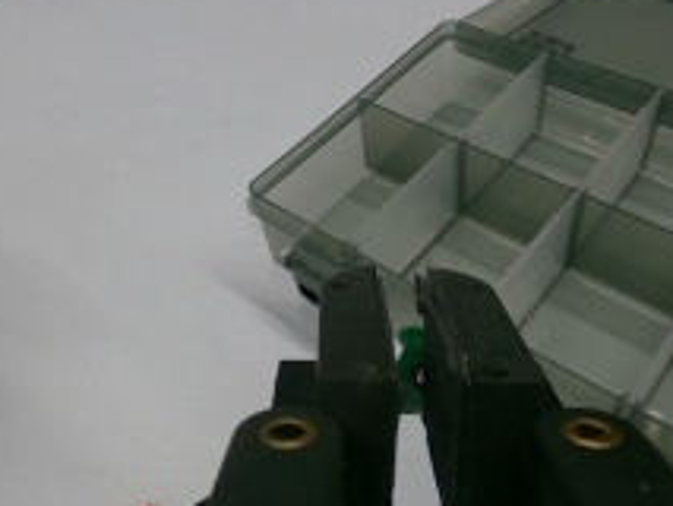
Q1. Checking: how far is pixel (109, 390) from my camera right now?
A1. 24.8 cm.

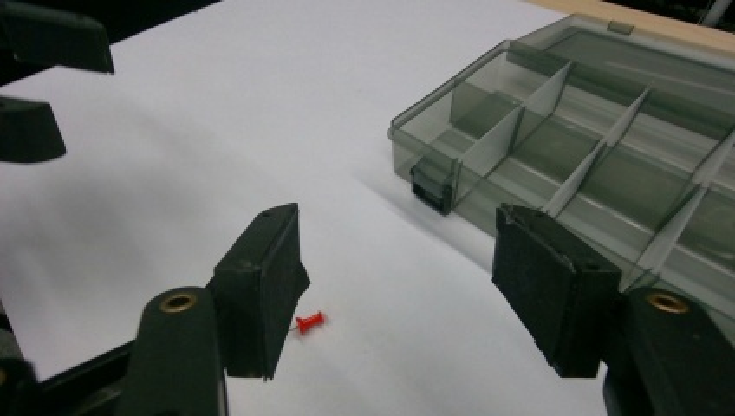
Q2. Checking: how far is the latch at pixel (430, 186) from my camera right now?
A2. 21.0 cm.

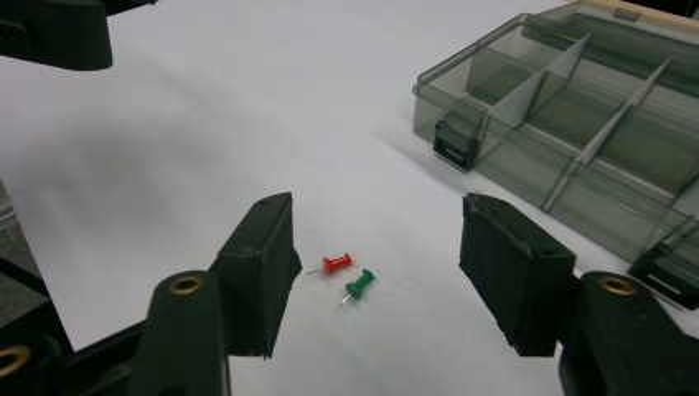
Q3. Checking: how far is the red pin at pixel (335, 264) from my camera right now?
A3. 17.4 cm.

